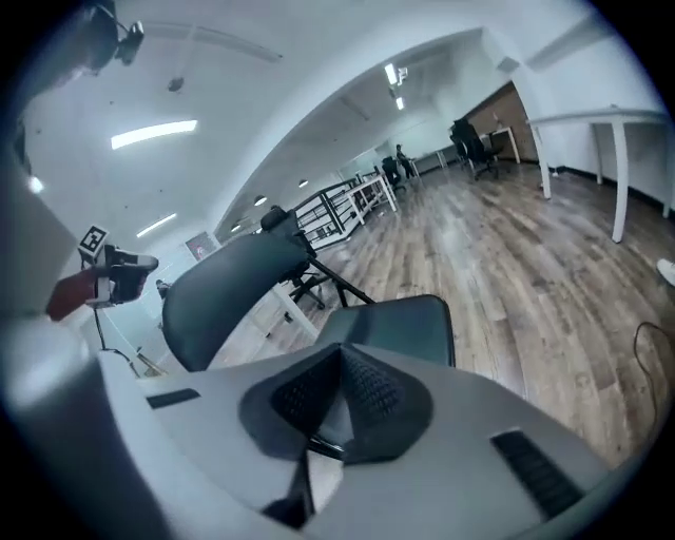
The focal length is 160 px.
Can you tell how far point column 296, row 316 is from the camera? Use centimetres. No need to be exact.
90 cm
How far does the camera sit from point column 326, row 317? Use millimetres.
1264 mm
